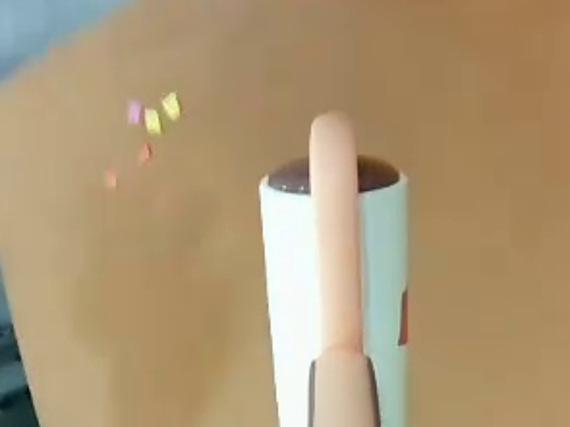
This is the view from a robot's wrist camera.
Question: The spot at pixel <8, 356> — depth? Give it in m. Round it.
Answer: approx. 2.10 m

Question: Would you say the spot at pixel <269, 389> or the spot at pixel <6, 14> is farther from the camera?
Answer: the spot at pixel <6, 14>

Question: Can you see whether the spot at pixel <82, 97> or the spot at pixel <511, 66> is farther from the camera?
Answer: the spot at pixel <82, 97>

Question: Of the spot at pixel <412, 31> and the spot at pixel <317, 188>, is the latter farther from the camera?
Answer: no

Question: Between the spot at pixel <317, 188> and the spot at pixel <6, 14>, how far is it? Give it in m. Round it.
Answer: approx. 2.78 m

